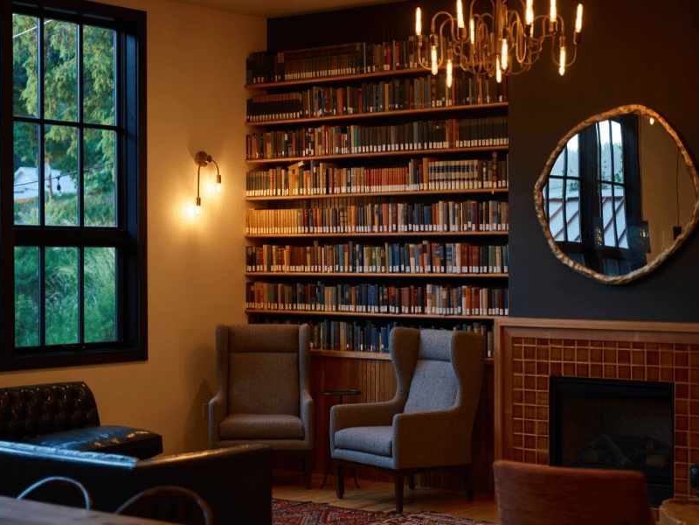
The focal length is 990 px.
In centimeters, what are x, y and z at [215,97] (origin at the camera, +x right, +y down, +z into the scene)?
(-103, -126, 758)

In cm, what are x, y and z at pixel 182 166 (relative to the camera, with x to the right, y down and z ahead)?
(-124, -71, 733)

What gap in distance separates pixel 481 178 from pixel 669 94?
141 cm

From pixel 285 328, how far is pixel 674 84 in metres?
3.15

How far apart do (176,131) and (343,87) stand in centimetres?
134

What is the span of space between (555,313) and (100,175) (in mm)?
3270

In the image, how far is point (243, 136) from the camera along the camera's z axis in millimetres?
7832

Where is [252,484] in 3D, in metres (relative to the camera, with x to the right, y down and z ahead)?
(-0.41, 0.93, 4.15)

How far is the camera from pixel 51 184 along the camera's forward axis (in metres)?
6.65

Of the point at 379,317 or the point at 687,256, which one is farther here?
the point at 379,317

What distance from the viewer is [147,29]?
23.3 feet

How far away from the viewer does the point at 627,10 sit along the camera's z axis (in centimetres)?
609

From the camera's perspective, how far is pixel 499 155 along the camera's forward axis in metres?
7.02

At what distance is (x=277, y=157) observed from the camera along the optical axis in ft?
25.3

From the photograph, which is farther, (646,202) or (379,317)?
(379,317)

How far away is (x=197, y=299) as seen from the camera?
7.43 m

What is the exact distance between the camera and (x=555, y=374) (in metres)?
6.34

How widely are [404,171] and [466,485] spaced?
2.24m

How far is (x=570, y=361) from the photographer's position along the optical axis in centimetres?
628

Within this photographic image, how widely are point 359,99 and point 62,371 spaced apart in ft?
9.44
